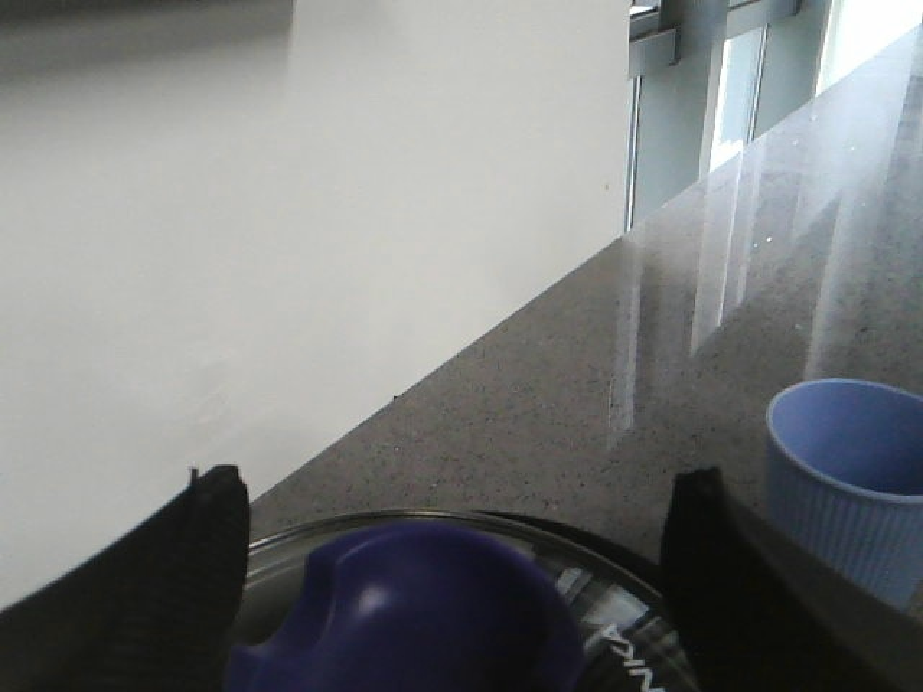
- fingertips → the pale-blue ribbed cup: 29 centimeters
